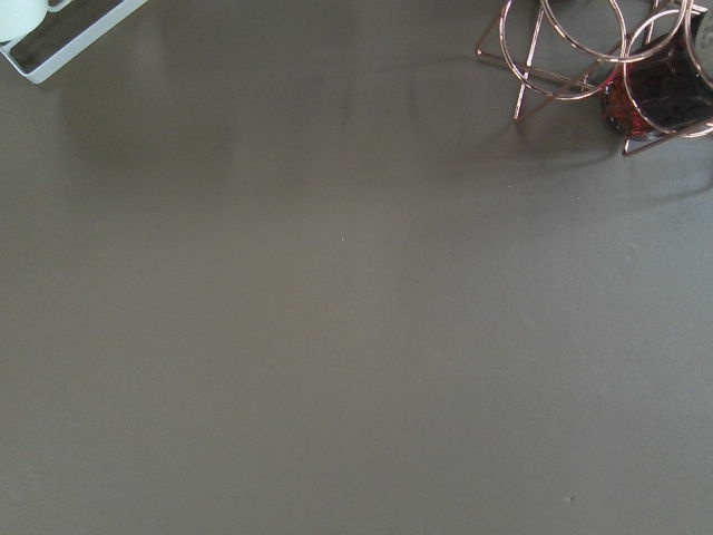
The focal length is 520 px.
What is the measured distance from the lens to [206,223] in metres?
0.369

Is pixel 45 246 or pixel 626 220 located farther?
pixel 626 220

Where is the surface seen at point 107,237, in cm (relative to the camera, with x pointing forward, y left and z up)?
(36.3, 17.5, 2.3)

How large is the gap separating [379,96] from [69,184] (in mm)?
229

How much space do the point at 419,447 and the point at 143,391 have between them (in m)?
0.201

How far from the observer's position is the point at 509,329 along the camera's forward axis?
0.389m

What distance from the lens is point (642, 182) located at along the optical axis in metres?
0.403

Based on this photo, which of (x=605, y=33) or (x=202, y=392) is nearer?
(x=202, y=392)

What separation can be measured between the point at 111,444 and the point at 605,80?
1.453 feet

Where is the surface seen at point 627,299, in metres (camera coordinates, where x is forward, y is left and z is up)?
(0.399, -0.208, -0.022)

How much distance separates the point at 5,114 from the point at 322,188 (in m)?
0.227

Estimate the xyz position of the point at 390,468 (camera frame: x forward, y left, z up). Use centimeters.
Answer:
(37.7, -2.4, -14.4)

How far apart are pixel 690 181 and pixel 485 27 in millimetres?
201

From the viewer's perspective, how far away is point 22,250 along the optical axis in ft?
1.172

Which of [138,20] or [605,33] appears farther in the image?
[605,33]

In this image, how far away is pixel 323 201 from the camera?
14.88 inches

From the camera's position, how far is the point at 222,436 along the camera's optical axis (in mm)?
367

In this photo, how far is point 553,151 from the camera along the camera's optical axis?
1.300 ft

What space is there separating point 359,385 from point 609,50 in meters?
0.320

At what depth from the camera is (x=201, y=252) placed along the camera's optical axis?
0.368m

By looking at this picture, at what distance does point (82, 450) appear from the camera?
35.8cm
